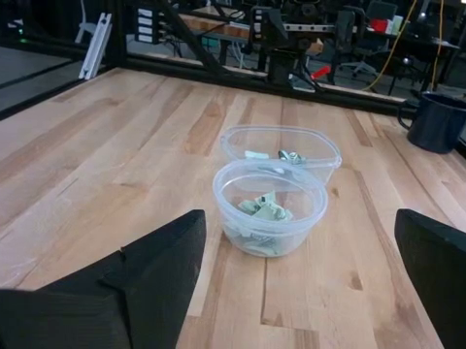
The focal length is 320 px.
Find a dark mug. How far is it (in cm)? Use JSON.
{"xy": [443, 114], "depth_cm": 55.6}
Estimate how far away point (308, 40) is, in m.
0.544
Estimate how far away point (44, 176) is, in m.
0.329
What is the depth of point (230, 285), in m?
0.257
